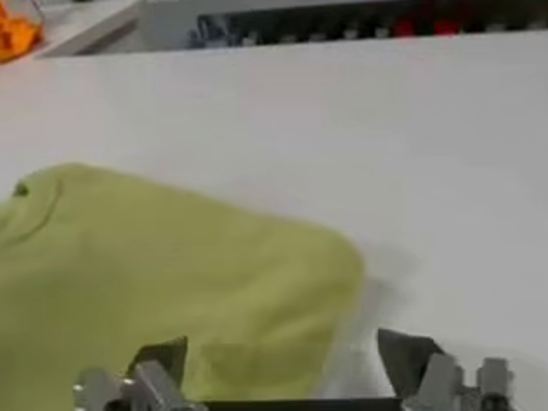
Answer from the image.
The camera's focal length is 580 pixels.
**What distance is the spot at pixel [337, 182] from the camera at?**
The spot at pixel [337, 182] sits about 365 mm away.

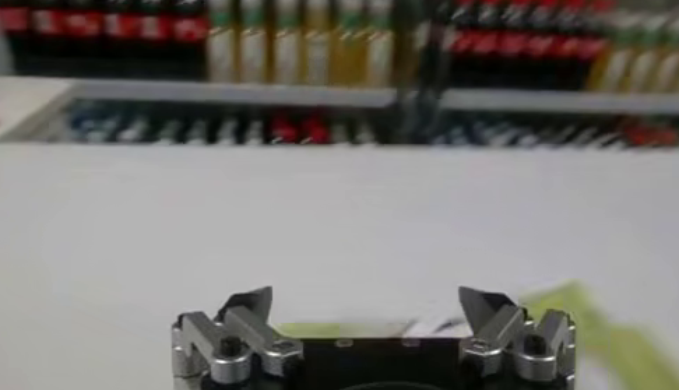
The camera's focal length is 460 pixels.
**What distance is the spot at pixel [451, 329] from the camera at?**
The spot at pixel [451, 329] sits about 341 mm away.

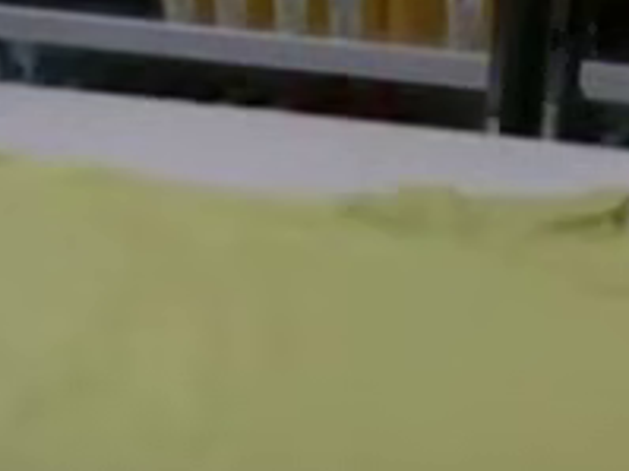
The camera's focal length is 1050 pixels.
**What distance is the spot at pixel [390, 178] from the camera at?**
The spot at pixel [390, 178] sits about 693 mm away.

